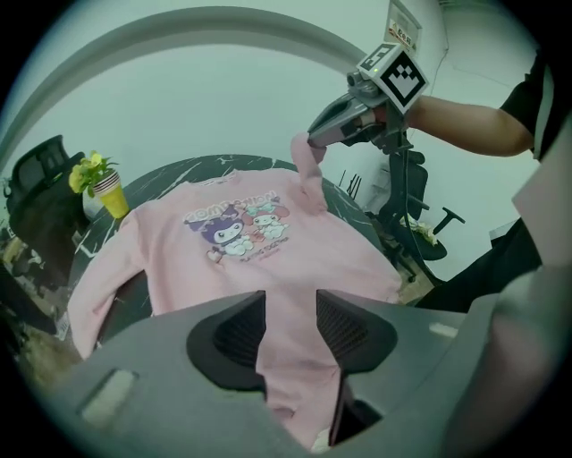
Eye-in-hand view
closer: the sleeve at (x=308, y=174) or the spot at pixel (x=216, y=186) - the sleeve at (x=308, y=174)
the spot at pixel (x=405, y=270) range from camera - 1.111 m
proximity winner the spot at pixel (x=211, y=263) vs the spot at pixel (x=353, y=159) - the spot at pixel (x=211, y=263)
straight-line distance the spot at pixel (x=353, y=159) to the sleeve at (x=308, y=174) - 1.149 m
